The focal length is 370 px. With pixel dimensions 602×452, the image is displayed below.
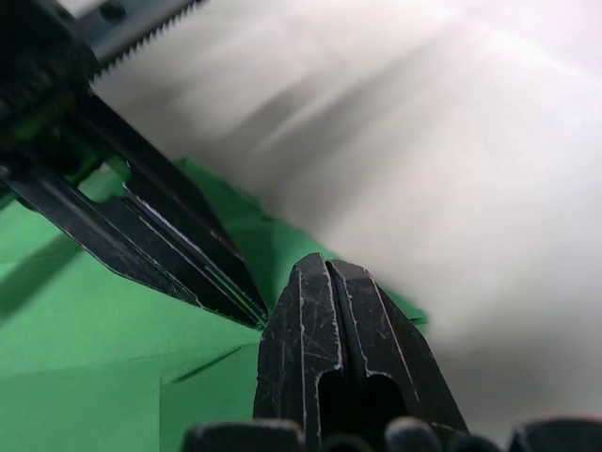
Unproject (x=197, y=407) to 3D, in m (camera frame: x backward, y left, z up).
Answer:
(-0.094, 0.027, -0.047)

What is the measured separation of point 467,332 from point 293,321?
0.060 m

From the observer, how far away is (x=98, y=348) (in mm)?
104

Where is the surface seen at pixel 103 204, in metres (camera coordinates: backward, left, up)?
(-0.091, 0.049, 0.005)

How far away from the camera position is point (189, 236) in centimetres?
9.3

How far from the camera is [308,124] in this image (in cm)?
14.9

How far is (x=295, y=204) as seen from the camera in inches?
5.06

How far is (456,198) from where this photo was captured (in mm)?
126

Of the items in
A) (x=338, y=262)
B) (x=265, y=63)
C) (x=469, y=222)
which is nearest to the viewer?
(x=338, y=262)

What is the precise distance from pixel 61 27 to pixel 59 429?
0.318 ft

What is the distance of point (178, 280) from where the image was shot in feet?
0.303

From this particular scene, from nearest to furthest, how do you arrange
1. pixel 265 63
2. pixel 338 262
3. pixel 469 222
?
1. pixel 338 262
2. pixel 469 222
3. pixel 265 63

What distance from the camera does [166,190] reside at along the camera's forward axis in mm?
95

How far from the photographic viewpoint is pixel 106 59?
0.090 metres

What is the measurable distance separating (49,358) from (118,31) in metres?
0.091

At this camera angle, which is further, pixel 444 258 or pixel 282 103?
pixel 282 103

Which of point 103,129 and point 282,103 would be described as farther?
point 282,103

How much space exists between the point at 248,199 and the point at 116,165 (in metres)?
0.046

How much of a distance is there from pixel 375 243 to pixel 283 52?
0.348 feet

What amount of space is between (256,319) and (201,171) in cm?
6.6

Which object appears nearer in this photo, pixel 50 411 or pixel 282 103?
pixel 50 411

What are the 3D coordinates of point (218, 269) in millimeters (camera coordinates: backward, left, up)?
(-94, 21, -12)

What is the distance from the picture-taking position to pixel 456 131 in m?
0.141
